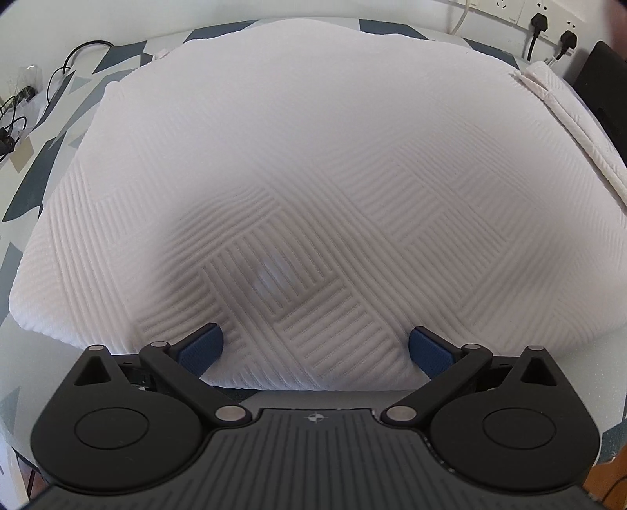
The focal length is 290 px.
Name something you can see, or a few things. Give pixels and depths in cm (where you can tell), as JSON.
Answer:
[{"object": "white garment", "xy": [314, 164], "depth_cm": 19.7}, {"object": "table", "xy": [59, 129]}]

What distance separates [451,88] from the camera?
9.73 inches

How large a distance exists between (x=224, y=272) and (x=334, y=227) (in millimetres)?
71

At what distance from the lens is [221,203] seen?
18.4 cm

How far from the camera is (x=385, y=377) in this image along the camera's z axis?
0.463 feet

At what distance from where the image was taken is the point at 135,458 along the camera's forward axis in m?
0.040

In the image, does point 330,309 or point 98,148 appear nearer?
point 330,309

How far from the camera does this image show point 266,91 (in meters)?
0.231

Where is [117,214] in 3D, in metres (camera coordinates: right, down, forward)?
(-0.144, -0.032, 0.177)

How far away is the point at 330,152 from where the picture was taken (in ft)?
0.665

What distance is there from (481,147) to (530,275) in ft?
0.388

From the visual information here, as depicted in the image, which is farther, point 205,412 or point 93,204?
point 93,204

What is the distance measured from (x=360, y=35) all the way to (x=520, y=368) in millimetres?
398

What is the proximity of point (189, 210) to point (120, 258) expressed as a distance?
5.8cm

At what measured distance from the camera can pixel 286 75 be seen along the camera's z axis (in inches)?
9.52

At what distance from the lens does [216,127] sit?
209mm

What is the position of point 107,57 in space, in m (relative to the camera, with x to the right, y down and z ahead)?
(-0.367, -0.354, 0.323)

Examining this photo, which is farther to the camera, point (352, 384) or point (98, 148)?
point (98, 148)
